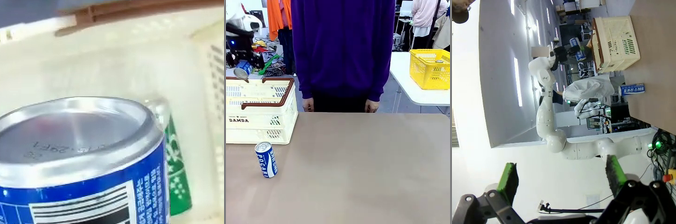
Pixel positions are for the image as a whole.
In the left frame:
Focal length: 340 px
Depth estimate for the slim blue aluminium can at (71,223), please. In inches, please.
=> 2.9
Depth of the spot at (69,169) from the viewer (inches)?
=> 2.8
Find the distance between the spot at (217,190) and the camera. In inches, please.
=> 16.2
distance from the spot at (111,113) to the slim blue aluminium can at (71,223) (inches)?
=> 1.3
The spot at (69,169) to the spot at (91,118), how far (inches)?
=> 1.0
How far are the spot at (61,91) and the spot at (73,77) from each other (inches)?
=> 0.8
